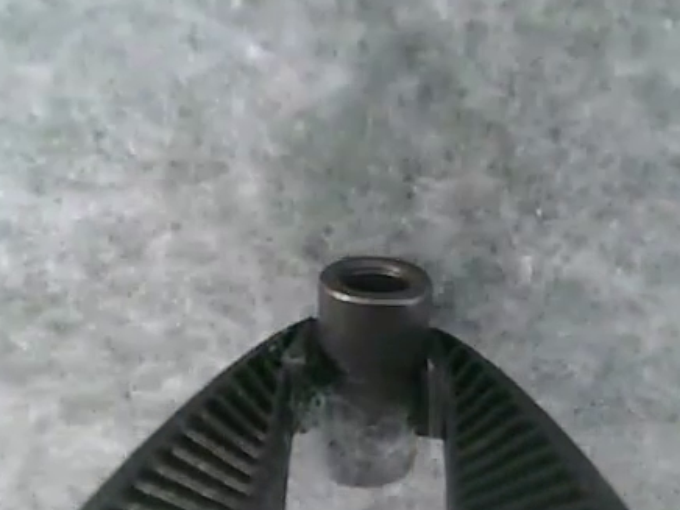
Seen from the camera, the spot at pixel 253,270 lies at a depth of 0.128 m.
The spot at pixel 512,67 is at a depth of 0.112 m.
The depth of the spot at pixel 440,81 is 0.114 m.
